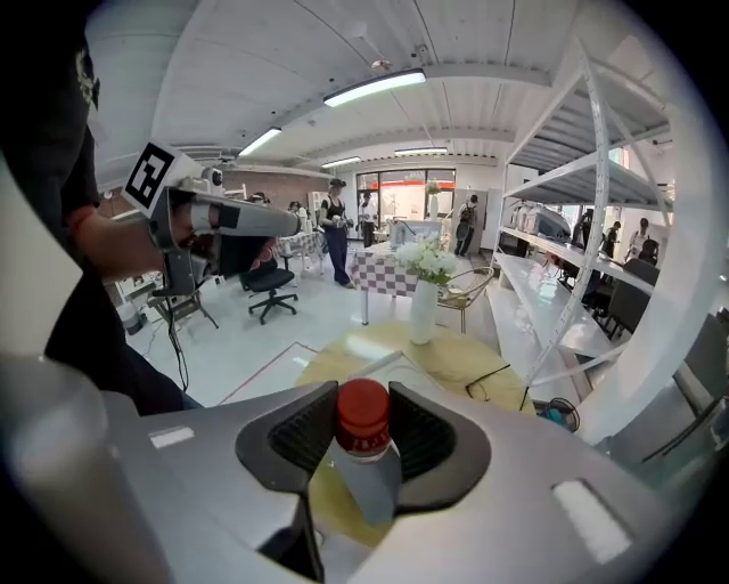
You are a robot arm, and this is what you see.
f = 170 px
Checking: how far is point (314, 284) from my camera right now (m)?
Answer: Looks like 2.75 m.
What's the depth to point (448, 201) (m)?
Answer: 4.52 m or so.
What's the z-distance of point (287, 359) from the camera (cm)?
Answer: I'd say 137 cm.
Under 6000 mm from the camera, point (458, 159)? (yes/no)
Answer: Yes.
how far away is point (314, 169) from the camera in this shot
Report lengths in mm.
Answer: It's roughly 4830 mm from the lens.
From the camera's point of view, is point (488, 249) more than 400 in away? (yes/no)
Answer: No.
